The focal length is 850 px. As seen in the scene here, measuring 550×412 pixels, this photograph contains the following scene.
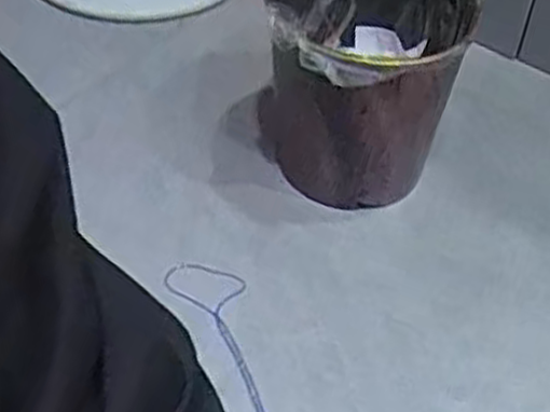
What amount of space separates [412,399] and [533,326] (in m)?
0.18

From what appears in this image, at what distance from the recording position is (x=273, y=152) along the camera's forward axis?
114.9cm

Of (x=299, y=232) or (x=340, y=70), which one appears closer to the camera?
(x=340, y=70)

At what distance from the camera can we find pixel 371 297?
39.38 inches

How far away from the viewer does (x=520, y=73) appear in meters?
1.28

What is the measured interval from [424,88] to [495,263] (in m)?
0.25

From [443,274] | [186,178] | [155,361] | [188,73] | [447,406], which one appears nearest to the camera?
[155,361]

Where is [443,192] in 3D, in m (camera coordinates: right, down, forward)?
(0.225, -0.018, 1.123)

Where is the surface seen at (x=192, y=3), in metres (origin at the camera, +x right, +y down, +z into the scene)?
(-0.142, -0.351, 1.486)

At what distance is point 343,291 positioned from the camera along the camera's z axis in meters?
1.01

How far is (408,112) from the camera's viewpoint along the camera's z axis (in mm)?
925

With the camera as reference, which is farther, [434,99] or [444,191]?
[444,191]

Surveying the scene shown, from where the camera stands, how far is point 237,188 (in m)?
1.12

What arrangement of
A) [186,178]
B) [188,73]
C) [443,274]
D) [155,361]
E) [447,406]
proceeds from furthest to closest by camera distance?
[188,73] → [186,178] → [443,274] → [447,406] → [155,361]

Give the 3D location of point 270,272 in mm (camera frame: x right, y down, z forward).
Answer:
(-5, 80, 1038)

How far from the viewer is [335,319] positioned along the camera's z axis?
3.224ft

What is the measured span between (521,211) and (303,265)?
303 millimetres

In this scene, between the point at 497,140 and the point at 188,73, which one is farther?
the point at 188,73

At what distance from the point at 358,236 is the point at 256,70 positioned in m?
0.34

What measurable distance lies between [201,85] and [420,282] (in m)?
0.50

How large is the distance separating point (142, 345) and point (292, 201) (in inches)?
30.40

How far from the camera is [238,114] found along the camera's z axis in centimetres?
124.2

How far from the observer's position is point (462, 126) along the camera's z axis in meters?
1.20
